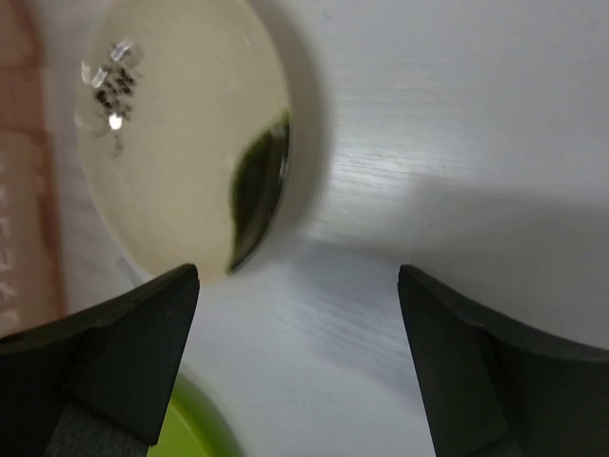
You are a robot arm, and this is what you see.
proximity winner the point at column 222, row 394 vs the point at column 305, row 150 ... point at column 305, row 150
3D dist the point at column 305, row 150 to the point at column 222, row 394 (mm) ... 153
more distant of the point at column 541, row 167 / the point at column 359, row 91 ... point at column 359, row 91
